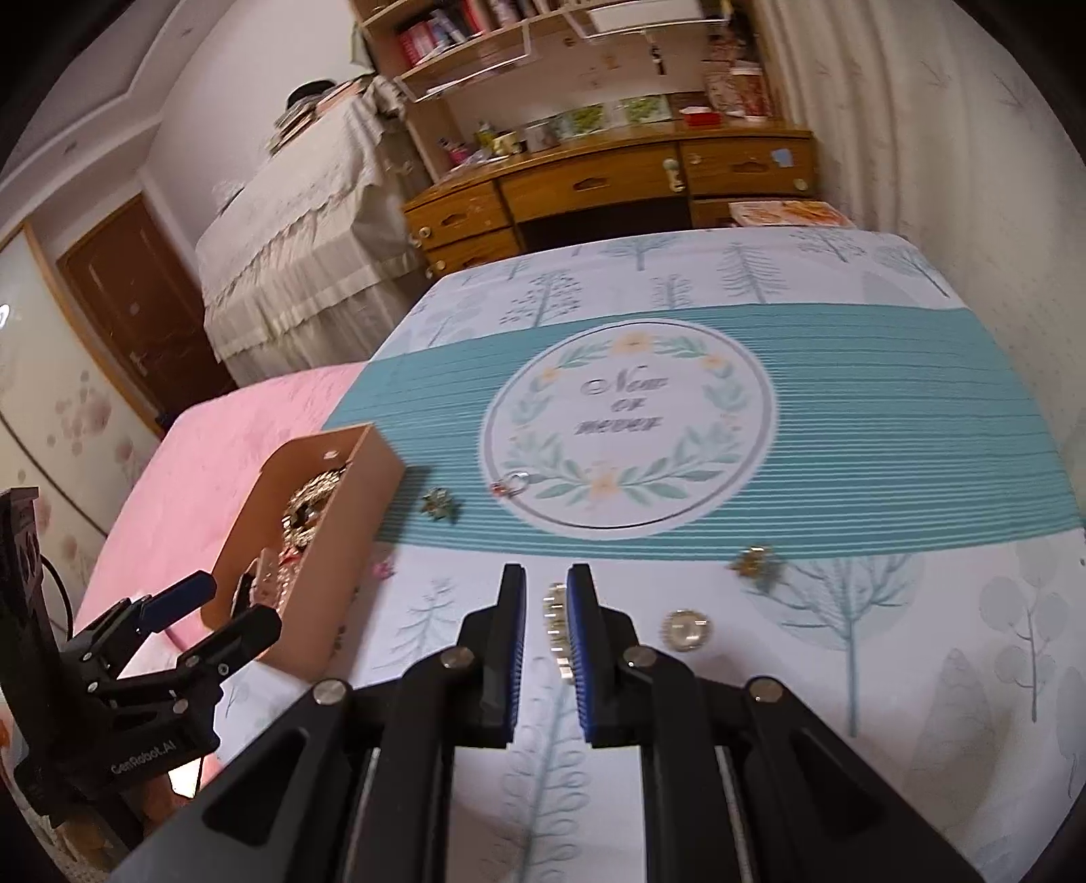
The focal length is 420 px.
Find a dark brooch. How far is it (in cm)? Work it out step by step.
Pixel: (440, 505)
Edges: (419, 501), (461, 508)
Apparent size = sqrt((461 - 419)^2 + (508 - 501)^2) = 43 px
True size: about 2.7 cm
Distance = focal length * true size / apparent size = 420 * 2.7 / 43 = 26.4 cm
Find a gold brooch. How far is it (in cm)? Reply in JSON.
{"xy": [755, 562], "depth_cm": 16.4}
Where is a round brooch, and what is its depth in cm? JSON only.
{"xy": [686, 630], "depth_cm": 16.8}
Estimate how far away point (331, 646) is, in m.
0.221
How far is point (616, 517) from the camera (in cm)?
21.9
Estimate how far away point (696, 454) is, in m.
0.227
